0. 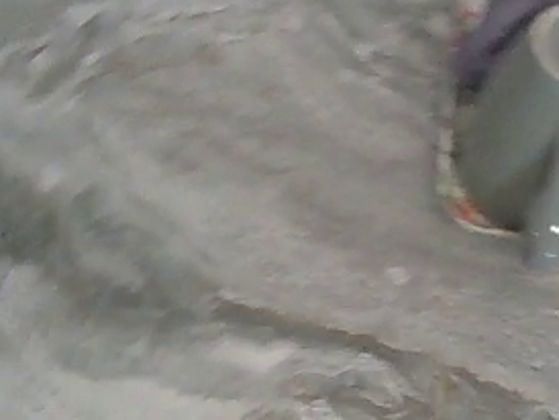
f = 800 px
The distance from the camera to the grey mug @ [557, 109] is 33.8 cm.
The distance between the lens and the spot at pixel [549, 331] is 38.6 cm.
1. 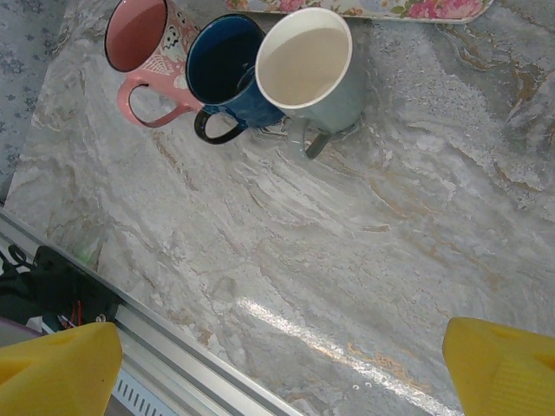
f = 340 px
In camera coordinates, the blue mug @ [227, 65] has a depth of 37.2 cm.
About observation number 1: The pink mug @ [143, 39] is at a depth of 37.2 cm.
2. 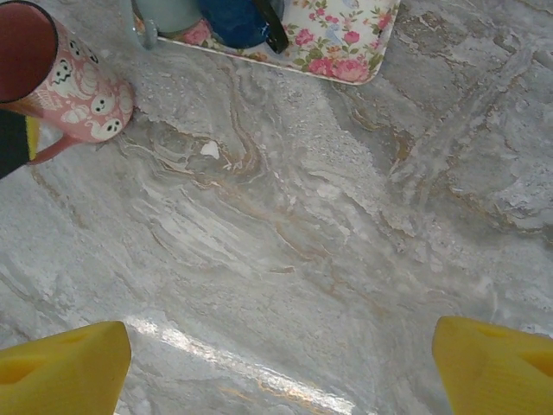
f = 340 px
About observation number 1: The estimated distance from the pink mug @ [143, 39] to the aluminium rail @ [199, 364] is 37.4 cm.
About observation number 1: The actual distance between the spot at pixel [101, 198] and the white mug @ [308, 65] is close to 37.1 cm.
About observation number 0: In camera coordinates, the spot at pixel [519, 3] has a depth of 39.7 cm.
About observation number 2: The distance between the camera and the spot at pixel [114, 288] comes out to 36.2 cm.
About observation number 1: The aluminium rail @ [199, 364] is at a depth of 39.2 cm.
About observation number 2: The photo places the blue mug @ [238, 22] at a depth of 32.5 cm.
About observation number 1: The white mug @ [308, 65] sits 29.6 cm from the camera.
